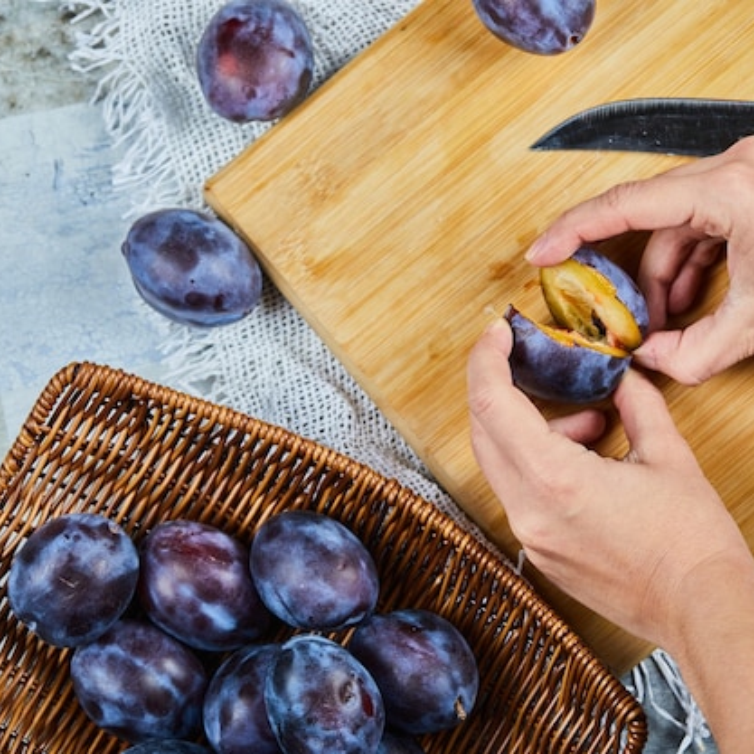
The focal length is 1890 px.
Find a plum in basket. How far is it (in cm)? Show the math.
Location: (73, 579)
Edge pixels: (29, 628), (120, 527)
Apparent size = sqrt((120 - 29)^2 + (628 - 527)^2) = 136 px
Real size: about 5.2 cm
Distance from the camera = focal length * real size / apparent size = 1890 * 5.2 / 136 = 72.3 cm
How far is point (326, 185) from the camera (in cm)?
81.7
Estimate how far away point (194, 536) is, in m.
0.744
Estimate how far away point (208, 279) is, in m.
0.798
